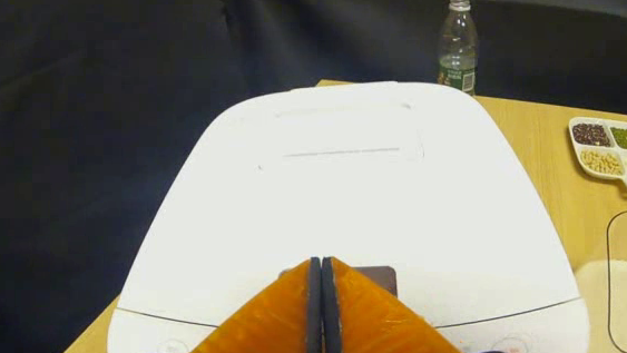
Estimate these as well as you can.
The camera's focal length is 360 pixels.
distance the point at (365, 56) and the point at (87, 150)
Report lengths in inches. 23.9
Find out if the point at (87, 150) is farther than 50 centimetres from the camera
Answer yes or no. Yes
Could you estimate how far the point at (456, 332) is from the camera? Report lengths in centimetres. 12.8
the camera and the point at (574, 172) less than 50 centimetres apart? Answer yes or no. Yes
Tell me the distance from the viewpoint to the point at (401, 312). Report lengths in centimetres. 11.4
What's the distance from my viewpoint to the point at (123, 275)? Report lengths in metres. 0.802
